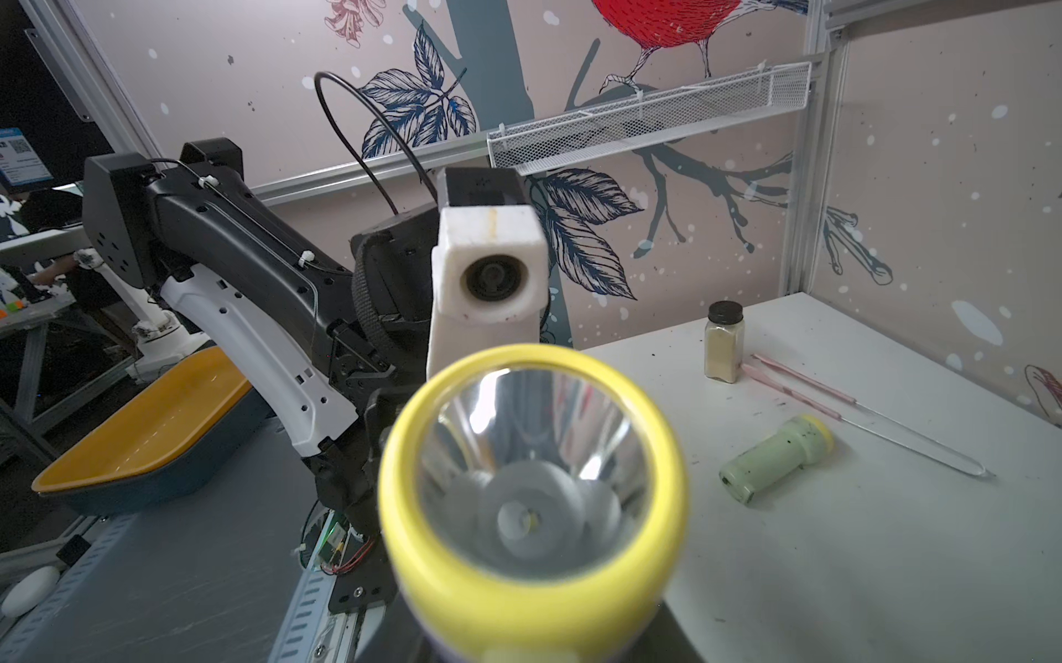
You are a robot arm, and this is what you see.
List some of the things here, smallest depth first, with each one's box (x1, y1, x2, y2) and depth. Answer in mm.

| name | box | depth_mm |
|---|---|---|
| glass spice jar | [704, 301, 745, 383] | 510 |
| white mesh tray | [487, 62, 811, 175] | 552 |
| yellow plastic tray | [33, 347, 251, 493] | 748 |

